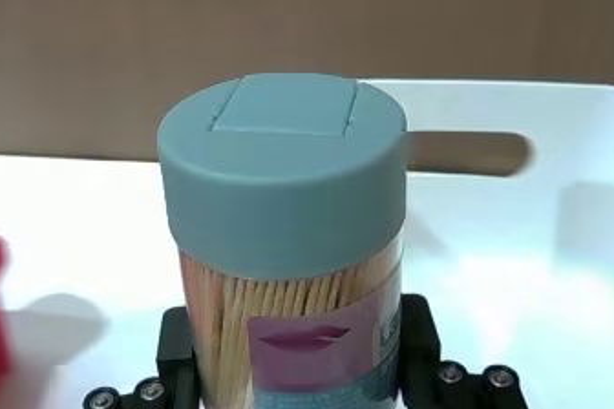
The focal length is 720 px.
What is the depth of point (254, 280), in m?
0.122
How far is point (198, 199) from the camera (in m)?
0.119
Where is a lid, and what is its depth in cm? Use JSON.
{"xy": [280, 165], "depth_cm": 11.7}
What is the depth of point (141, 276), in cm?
42.0
